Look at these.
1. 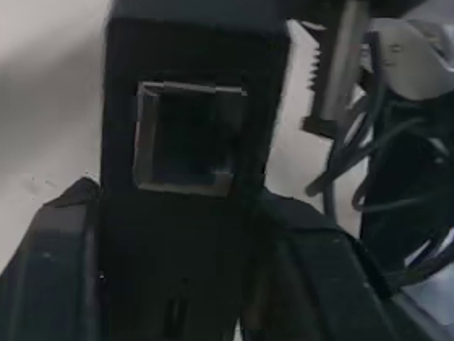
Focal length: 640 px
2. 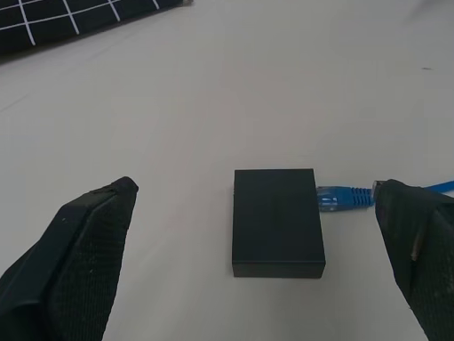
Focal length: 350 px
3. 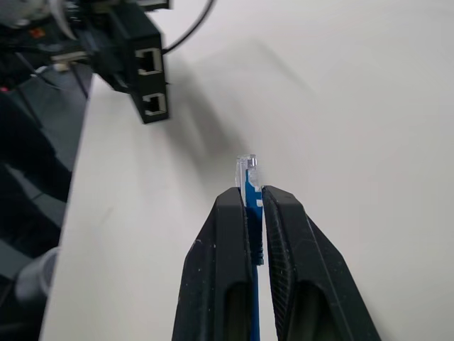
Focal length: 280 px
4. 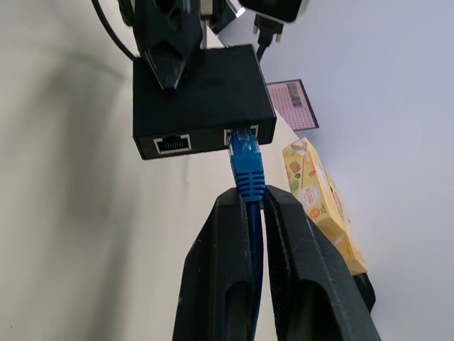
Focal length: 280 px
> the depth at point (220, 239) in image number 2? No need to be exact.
Depth: 197 millimetres.
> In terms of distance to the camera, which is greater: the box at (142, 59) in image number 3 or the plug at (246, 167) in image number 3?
The box sits farther back.
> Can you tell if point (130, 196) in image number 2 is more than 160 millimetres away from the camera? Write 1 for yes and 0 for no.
0
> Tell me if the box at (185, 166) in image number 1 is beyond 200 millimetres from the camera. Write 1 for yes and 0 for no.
0
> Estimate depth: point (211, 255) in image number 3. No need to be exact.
Approximately 65 millimetres.
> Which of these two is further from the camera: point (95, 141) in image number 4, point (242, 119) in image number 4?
Point (95, 141) in image number 4 is the more distant one.
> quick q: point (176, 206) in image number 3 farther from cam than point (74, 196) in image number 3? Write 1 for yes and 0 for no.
0
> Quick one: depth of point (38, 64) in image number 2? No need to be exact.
Approximately 308 millimetres.
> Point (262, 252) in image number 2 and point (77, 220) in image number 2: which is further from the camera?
Point (262, 252) in image number 2 is the more distant one.
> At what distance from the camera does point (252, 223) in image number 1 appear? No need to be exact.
Point (252, 223) in image number 1 sits about 84 millimetres away.
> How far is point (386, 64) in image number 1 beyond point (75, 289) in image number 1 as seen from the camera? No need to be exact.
My estimate is 255 millimetres.
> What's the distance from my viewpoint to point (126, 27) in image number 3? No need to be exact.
143 millimetres or so.
